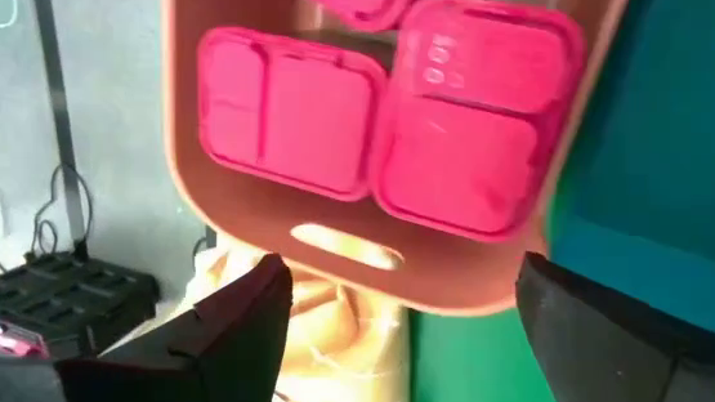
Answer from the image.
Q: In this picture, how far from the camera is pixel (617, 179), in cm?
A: That's 18 cm.
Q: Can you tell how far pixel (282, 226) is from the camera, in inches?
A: 7 in.
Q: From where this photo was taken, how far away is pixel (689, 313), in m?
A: Depth: 0.19 m.
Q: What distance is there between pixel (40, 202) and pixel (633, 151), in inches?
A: Best guess: 81 in.
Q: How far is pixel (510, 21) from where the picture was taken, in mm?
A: It's roughly 102 mm from the lens.
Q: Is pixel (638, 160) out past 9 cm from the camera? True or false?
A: True
